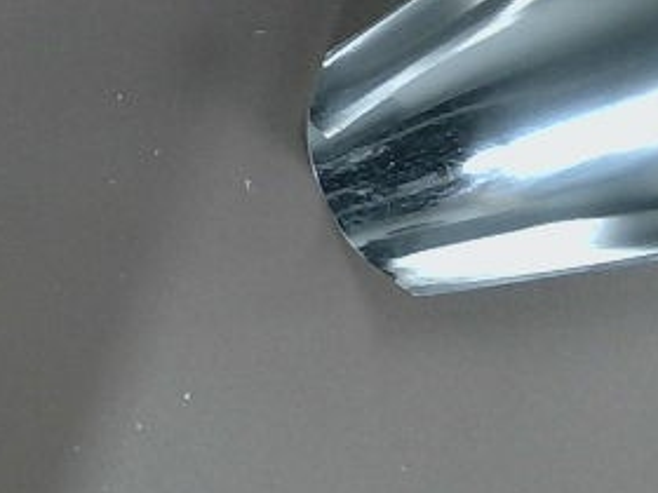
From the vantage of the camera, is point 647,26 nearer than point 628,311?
Yes

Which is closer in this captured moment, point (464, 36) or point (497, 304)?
point (464, 36)

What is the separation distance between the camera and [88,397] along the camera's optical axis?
0.305 meters

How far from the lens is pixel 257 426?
0.309m

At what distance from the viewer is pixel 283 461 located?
1.017 feet

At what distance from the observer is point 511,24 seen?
0.285 m

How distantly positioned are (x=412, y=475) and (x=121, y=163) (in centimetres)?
12.0

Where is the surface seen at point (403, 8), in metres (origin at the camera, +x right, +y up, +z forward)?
(0.020, 0.064, 0.290)

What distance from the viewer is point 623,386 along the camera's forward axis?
0.314 metres

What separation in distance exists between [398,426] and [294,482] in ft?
0.109

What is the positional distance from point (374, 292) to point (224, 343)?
0.147 feet

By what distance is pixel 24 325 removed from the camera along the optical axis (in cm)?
30.2

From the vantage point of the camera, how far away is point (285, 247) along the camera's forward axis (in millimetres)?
305

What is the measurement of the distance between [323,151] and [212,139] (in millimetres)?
31

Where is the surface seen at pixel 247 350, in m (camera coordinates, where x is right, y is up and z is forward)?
(-0.023, -0.029, 0.307)

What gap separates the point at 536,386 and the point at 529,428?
1.2cm

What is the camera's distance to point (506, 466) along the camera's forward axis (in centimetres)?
31.4

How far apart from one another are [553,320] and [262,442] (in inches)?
3.50

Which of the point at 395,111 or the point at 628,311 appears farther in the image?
the point at 628,311

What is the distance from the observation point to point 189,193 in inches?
11.89

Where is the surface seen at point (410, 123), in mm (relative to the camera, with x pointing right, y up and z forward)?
(22, 33, 292)
